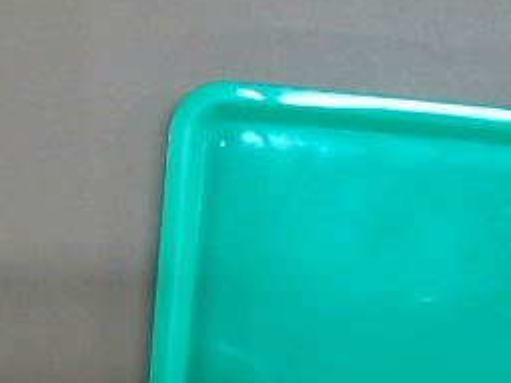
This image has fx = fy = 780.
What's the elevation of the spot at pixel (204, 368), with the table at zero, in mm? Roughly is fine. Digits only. 0
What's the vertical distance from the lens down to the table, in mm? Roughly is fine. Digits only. 565
